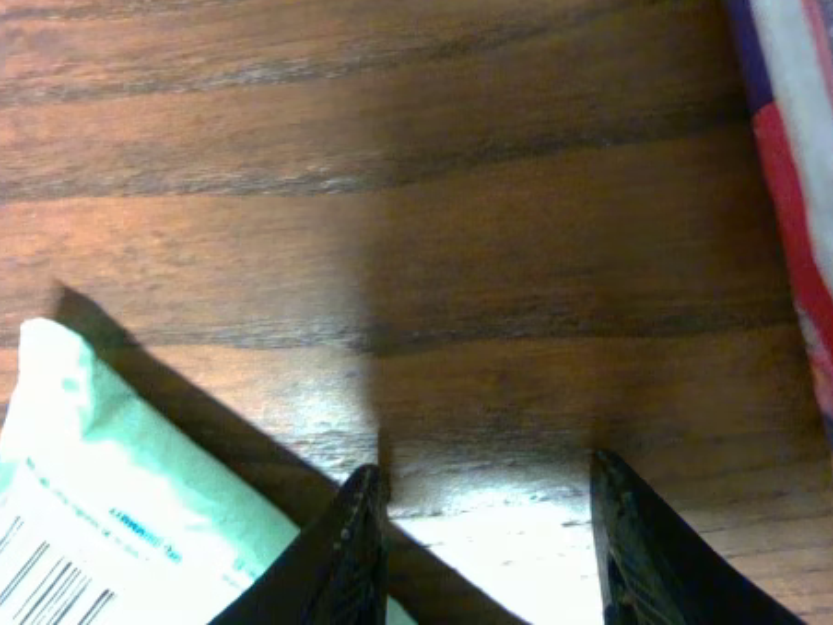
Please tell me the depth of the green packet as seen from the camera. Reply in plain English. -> The green packet has a depth from the camera of 9.1 cm.
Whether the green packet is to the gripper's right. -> No
